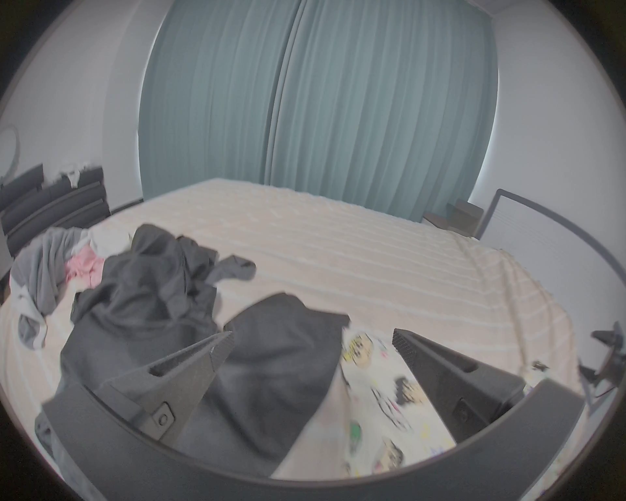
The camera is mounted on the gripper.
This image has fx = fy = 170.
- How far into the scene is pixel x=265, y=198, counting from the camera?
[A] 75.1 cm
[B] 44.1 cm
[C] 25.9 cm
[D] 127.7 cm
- [A] 75.1 cm
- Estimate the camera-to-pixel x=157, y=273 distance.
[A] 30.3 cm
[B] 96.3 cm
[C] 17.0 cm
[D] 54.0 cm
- [C] 17.0 cm
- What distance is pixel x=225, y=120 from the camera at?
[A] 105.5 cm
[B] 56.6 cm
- [A] 105.5 cm
